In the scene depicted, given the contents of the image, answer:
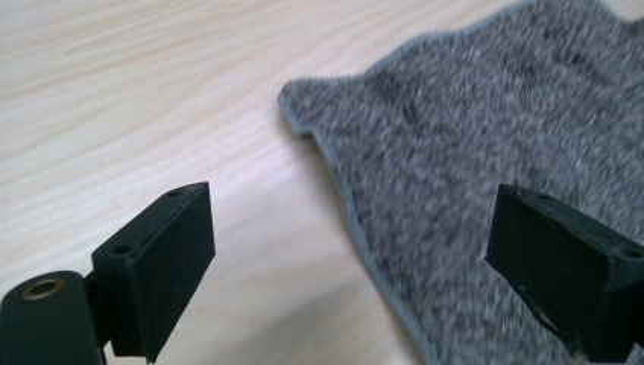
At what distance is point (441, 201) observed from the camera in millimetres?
171

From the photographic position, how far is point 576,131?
0.654 feet

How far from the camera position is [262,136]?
0.583ft

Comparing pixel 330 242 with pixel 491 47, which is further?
pixel 491 47

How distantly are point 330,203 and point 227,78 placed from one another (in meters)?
0.10

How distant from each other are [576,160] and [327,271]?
0.523ft

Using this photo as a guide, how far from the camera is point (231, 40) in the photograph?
205 millimetres

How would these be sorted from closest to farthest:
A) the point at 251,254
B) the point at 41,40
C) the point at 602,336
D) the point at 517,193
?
the point at 602,336
the point at 517,193
the point at 251,254
the point at 41,40

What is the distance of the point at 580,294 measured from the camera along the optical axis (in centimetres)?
6.7

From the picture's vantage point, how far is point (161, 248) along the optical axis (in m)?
0.07

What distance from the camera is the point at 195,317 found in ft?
0.45

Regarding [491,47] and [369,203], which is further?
[491,47]

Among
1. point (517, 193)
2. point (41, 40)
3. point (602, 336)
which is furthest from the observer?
point (41, 40)

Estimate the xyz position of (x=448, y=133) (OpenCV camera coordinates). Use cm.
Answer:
(7.3, -2.9, 18.9)

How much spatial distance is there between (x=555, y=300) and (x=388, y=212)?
0.10m

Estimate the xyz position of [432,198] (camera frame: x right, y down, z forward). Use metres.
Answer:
(0.057, 0.008, 0.171)

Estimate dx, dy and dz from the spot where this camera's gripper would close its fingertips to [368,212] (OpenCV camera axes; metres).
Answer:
(0.013, 0.007, 0.050)

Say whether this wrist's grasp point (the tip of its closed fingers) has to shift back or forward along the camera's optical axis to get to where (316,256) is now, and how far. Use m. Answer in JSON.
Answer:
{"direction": "forward", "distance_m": 0.040}

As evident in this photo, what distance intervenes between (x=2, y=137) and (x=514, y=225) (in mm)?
226

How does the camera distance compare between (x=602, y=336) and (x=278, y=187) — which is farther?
(x=278, y=187)

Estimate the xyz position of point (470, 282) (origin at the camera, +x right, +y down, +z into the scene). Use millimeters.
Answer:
(70, 47, 155)

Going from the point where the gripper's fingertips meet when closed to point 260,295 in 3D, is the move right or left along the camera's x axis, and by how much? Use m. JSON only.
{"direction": "left", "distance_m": 0.037}

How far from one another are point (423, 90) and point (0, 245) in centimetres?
22.2

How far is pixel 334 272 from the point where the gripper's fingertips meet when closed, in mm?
51

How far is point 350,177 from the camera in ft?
0.55

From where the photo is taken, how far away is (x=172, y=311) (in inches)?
2.91
